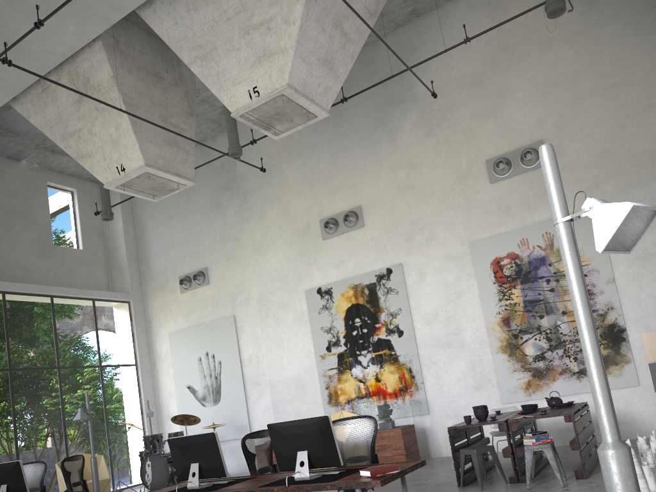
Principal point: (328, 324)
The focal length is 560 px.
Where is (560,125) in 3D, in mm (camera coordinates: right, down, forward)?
(4029, -3442, 9763)

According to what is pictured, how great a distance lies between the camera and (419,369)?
35.9 ft

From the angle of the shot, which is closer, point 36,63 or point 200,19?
point 200,19

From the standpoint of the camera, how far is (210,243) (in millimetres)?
14526

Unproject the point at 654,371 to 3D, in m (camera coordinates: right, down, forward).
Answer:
(4.84, 0.71, 8.34)

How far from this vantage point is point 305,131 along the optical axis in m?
12.6

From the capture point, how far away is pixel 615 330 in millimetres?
9201

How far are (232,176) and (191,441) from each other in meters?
9.76

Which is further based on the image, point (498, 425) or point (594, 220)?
point (498, 425)

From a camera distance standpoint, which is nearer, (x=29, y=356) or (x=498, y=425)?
(x=498, y=425)

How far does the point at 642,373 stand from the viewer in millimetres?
9000

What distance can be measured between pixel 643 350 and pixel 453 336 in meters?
3.14

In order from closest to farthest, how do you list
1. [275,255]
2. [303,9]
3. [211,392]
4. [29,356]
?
[303,9]
[275,255]
[211,392]
[29,356]

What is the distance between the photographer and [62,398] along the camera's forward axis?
1313cm

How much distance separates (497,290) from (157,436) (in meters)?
8.00

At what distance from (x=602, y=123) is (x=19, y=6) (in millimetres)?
9305

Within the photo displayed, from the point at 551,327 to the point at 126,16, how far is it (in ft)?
30.1

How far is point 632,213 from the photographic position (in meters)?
13.6

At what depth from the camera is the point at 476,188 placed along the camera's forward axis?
413 inches

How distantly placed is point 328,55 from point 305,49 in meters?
0.55

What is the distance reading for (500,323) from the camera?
10176 mm

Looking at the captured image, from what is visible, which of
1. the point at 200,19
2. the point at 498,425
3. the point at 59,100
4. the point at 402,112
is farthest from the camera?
the point at 402,112

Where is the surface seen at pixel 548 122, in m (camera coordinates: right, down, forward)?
(3.86, -3.54, 9.87)
